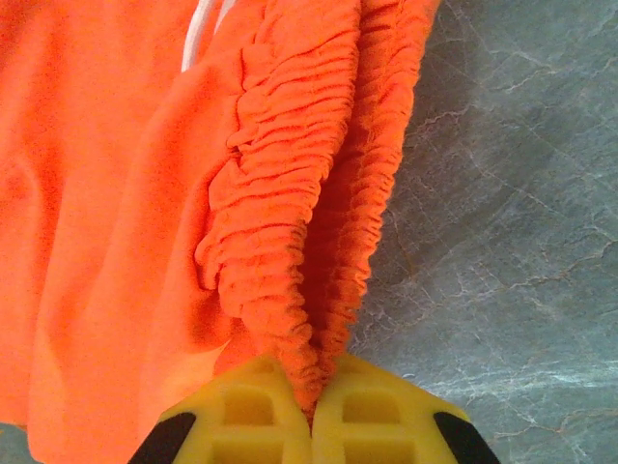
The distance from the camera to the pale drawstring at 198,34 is 6 inches.
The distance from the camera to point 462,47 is 5 inches.
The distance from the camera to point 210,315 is 6 inches.
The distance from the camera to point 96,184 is 9 inches.
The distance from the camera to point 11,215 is 10 inches.
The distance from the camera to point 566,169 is 5 inches.
